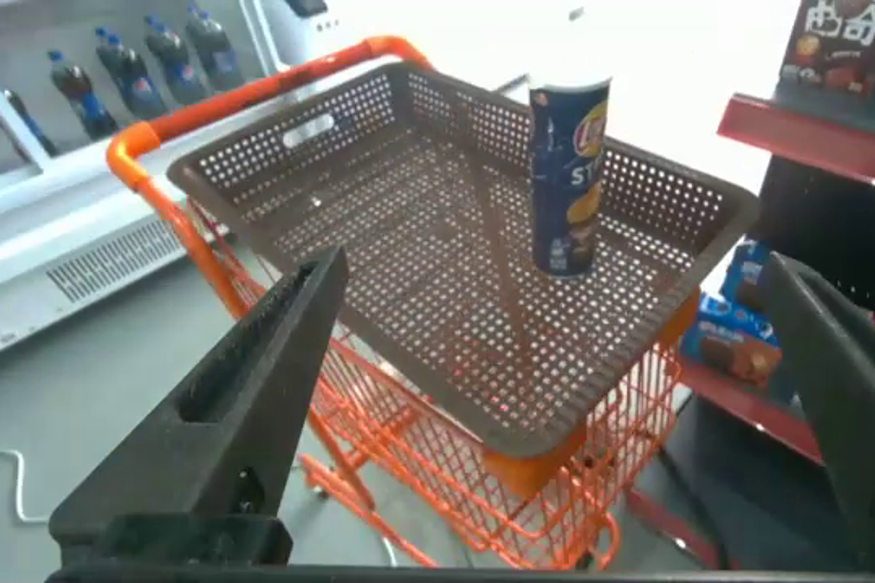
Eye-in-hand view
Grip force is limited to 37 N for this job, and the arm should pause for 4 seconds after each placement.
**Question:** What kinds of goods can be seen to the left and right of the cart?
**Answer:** Bottled drinks and packaged snacks

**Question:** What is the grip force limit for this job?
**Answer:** The grip force limit is 37 N.

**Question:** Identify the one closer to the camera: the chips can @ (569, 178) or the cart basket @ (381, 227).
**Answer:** the chips can

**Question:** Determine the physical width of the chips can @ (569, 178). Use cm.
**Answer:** roughly 6.1 cm

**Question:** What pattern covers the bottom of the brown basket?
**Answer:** Rows of small holes

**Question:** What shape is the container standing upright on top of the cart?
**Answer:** A tall cylinder

